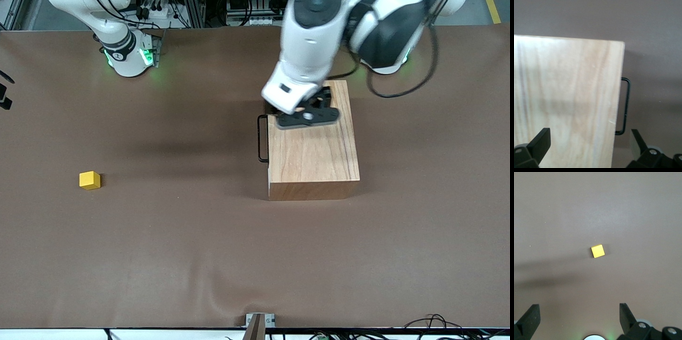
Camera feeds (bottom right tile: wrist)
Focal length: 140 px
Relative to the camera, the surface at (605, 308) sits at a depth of 28.0 inches.
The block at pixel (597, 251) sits 24.4 inches from the camera.
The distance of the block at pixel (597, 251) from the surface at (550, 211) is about 11.2 inches.
